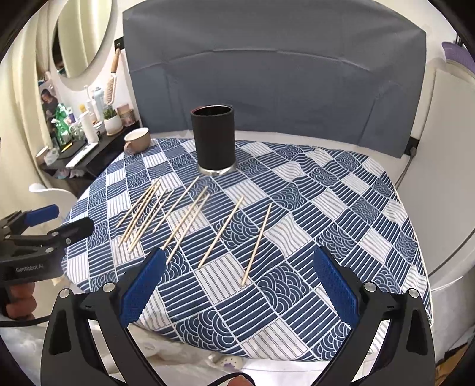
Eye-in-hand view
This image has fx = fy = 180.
Set the gripper width for the black cylindrical holder located at <213, 122>: how wide is it in meters? Roughly is fine.

0.10 metres

What's the 3D distance the cloth located at <337, 200> to the black cylindrical holder located at <213, 122> in meters? Roughly is fine.

0.34 metres

What's the z-distance of the black cylindrical holder located at <213, 122> from the camera in meters? Roughly is fine.

0.39 metres

